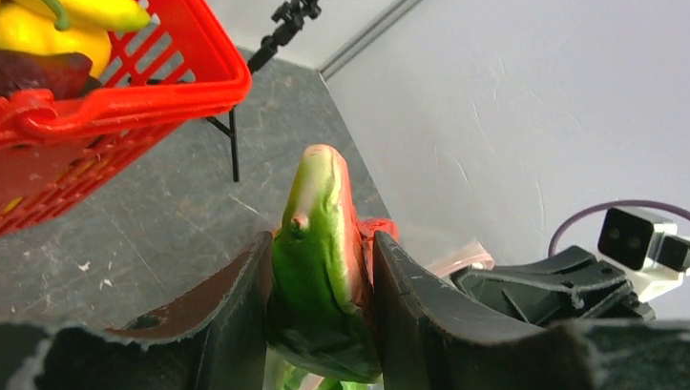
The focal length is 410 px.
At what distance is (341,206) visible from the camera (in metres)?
0.10

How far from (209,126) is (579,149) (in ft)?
1.99

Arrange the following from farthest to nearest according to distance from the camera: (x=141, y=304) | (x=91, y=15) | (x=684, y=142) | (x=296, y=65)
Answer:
(x=296, y=65)
(x=684, y=142)
(x=141, y=304)
(x=91, y=15)

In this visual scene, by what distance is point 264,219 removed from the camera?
0.58 metres

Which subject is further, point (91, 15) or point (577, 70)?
point (577, 70)

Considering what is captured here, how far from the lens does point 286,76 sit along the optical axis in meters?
0.81

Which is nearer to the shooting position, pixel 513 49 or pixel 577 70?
pixel 577 70

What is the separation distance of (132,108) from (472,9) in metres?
0.76

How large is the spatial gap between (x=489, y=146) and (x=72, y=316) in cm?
70.2

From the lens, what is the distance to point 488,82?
2.575ft

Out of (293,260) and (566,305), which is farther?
(566,305)

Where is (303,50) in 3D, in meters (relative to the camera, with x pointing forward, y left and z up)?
(0.865, 0.088, 0.307)

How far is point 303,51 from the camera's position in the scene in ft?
2.85

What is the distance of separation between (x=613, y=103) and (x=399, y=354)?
75.2 cm

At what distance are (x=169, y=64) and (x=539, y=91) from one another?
620 mm

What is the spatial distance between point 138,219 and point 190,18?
9.62 inches

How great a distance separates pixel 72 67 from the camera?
0.21 meters

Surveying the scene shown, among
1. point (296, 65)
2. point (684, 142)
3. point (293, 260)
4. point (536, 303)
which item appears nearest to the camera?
point (293, 260)

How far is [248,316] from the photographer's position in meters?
0.10

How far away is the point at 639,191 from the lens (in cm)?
66.9

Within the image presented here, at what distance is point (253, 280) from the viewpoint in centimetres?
10.2

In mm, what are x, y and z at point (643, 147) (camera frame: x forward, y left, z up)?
(663, -470, 75)

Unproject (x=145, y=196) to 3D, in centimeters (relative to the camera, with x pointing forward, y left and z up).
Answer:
(44.8, 22.2, -0.2)
